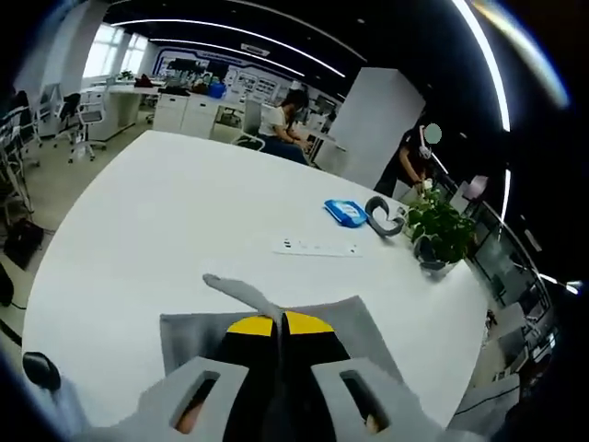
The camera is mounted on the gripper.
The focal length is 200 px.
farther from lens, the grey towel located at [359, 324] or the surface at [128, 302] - the grey towel located at [359, 324]
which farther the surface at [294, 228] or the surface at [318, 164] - the surface at [318, 164]
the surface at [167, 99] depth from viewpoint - 168.2 cm
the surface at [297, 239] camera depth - 45.2 cm
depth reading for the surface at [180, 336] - 18.6 cm
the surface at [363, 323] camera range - 32.0 cm
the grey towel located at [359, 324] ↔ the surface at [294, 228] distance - 27.3 cm
